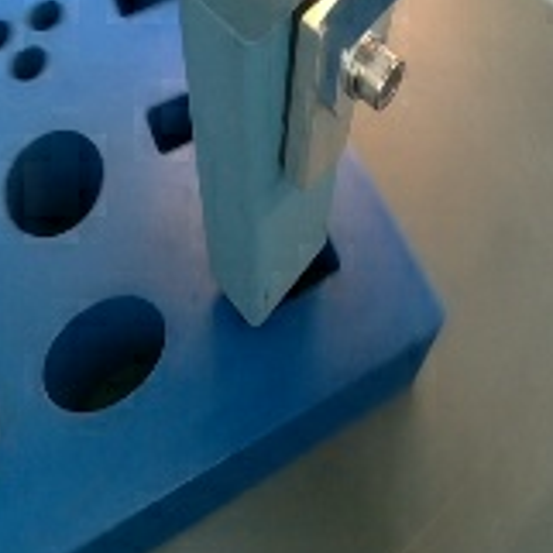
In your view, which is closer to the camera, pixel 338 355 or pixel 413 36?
pixel 338 355

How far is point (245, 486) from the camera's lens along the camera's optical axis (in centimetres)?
22.0

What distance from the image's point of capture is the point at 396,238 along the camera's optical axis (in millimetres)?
220

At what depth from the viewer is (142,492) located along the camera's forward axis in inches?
6.98

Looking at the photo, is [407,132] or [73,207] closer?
[73,207]

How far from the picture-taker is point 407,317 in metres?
0.207

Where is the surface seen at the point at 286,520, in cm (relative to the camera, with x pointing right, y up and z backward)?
(0.4, -7.4, -22.6)

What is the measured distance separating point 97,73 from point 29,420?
0.414ft

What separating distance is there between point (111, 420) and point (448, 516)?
0.457 ft

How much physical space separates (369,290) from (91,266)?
10.8 cm

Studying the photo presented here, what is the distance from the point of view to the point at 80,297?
0.663 feet

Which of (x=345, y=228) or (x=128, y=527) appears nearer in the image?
(x=128, y=527)

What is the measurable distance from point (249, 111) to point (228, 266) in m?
0.066

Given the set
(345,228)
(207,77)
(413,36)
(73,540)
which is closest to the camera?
(207,77)

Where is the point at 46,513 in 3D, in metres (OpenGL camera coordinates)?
(-0.074, -0.057, -0.172)

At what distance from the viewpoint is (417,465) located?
0.238 m

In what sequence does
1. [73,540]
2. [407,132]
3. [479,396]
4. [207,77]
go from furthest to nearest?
[407,132] > [479,396] > [73,540] > [207,77]

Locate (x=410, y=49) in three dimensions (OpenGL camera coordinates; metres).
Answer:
(0.083, 0.106, -0.332)

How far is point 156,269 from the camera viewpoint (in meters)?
0.208

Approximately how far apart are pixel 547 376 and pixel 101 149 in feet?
0.705

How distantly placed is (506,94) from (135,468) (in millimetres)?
264

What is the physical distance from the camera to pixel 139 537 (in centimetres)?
19.5

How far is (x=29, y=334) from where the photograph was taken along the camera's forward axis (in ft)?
0.639
